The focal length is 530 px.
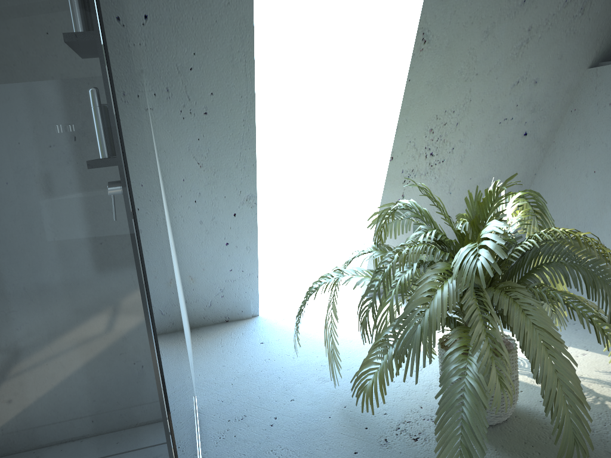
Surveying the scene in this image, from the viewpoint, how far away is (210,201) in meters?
2.49

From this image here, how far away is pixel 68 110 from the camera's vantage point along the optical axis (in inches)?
29.9

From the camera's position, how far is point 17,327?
719mm

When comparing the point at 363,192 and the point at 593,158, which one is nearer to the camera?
the point at 593,158

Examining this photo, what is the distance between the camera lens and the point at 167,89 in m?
2.03

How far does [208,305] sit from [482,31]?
2.01m

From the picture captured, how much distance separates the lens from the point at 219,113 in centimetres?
217

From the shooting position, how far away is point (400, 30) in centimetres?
228

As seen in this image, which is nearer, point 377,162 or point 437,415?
point 437,415

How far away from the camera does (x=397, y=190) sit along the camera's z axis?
2777 millimetres

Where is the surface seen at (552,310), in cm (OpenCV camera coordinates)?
(92, 31, 197)

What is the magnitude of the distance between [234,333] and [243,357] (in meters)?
0.36

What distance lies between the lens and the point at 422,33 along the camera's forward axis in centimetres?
214

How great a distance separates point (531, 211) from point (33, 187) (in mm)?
1745

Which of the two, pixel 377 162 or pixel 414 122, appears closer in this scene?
pixel 414 122

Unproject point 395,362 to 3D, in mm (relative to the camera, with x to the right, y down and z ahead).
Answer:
(266, 393, 1557)

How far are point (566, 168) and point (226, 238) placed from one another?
1.80 meters

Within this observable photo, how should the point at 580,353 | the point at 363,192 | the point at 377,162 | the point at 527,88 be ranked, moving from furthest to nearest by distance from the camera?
the point at 363,192 > the point at 377,162 > the point at 527,88 > the point at 580,353

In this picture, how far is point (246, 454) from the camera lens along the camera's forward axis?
1855 millimetres

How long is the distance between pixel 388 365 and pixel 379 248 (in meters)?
0.54

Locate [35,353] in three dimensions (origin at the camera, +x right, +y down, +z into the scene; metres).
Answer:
(-0.38, 0.17, 0.74)

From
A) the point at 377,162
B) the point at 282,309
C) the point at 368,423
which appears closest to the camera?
the point at 368,423

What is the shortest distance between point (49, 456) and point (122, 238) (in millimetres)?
329
